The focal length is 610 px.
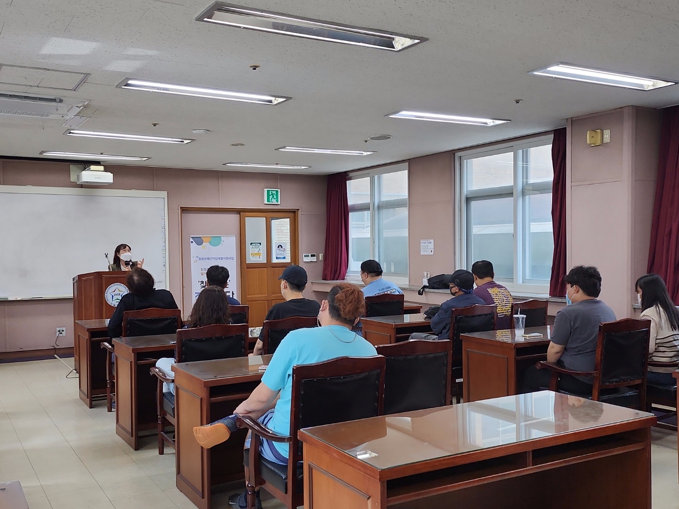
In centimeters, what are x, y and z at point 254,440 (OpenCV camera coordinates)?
(-37, 81, 268)

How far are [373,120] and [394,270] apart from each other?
376cm

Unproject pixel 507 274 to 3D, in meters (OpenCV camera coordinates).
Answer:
(2.05, 0.24, 7.43)

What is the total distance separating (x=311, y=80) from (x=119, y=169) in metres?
5.31

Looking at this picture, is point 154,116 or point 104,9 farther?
point 154,116

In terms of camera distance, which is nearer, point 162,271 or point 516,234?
point 516,234

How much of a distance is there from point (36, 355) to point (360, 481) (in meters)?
7.87

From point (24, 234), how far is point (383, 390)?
23.5ft

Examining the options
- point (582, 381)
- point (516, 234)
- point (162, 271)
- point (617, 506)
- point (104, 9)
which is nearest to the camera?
point (617, 506)

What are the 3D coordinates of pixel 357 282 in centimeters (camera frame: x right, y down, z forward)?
(28, 45, 978)

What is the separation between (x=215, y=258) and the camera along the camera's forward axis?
32.0 feet

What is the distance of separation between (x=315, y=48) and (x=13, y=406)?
434 cm

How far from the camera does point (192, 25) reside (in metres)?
3.32

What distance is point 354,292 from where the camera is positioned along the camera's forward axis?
2.74 metres

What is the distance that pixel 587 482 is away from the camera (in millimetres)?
2178

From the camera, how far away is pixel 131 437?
4.36 meters

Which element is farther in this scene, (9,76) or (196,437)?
(9,76)

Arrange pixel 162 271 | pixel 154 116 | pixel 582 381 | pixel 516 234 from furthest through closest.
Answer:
1. pixel 162 271
2. pixel 516 234
3. pixel 154 116
4. pixel 582 381

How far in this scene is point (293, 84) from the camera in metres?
4.59

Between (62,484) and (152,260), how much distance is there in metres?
5.64

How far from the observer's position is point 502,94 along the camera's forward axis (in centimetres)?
499

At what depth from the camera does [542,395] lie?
234 cm

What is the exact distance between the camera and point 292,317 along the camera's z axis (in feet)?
12.9
